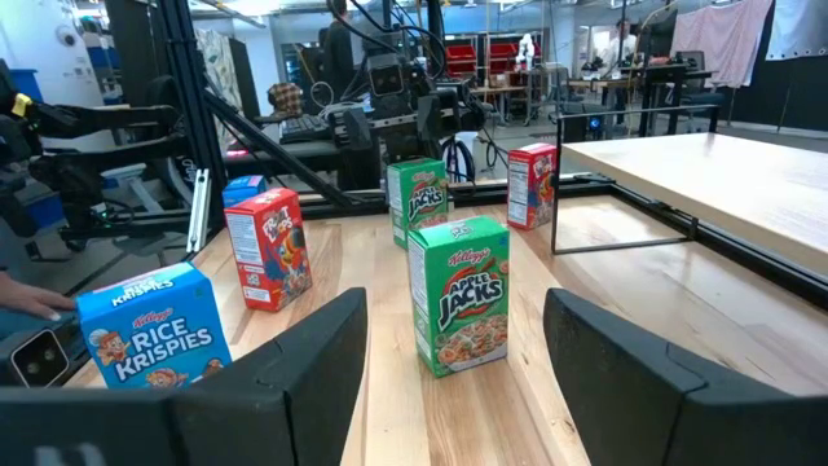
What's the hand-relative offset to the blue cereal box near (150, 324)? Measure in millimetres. 182 to the left, 90 down, 132 forward
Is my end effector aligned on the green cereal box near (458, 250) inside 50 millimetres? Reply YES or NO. NO
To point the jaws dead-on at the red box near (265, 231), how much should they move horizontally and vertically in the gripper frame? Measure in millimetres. 173 to the left, 93 down
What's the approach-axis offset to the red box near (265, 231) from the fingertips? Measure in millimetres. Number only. 318
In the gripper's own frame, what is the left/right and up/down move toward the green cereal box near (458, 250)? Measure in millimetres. 18 to the right, 65 down
